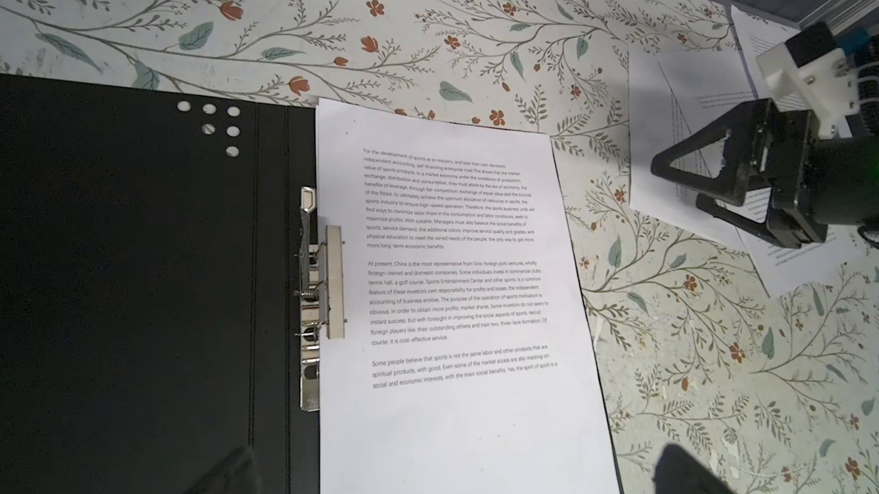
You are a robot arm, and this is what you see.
1. How far is the folder at pixel (66,315) in front of your fingers, counting only the direction they point?
12.0 centimeters.
2. How far ahead of your fingertips is the files at pixel (471,377), counting only the way the gripper faces?
15.6 centimeters.
3. After going 40 centimeters forward, am I still short of the metal clip at pixel (316,290)?
No.
4. Should the jaws be shifted right to match up with the files at pixel (471,377)?
Yes.
5. Relative to the hand, does the folder at pixel (66,315) fall on the left or right?
Left.
6. Would a move to the left bring the gripper in line with the metal clip at pixel (316,290)?
Yes.
